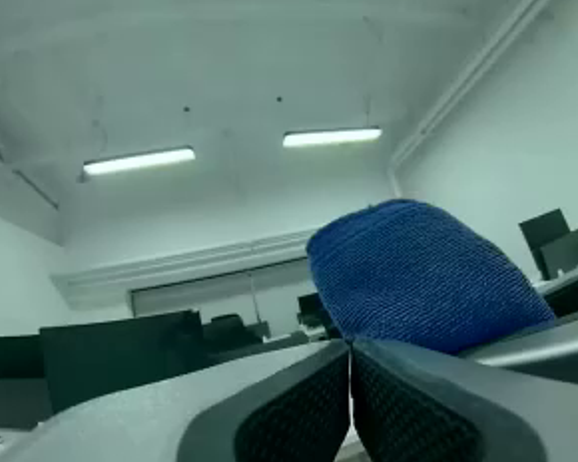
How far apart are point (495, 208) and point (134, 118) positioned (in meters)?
4.300

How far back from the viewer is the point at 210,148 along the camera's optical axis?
13.257 ft

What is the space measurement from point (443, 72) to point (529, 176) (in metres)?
1.791

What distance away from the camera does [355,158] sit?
14.863ft

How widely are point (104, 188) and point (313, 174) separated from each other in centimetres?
319.9

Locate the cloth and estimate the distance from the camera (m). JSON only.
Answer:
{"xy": [421, 275], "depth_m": 0.102}

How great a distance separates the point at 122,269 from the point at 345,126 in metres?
3.740

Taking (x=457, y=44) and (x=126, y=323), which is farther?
(x=457, y=44)

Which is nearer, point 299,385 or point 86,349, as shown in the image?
point 299,385

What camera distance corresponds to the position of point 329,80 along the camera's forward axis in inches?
125.69

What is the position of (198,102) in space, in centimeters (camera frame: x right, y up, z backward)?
(-106.9, 143.4, -322.2)

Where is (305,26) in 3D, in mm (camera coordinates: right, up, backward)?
(108, 1923, -2453)

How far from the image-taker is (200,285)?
14.746ft

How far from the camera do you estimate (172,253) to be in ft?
13.401

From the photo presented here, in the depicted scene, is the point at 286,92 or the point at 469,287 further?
the point at 286,92

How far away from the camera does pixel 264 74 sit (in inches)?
117.78

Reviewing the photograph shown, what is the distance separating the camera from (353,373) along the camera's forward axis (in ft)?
0.347

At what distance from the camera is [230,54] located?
266.4cm
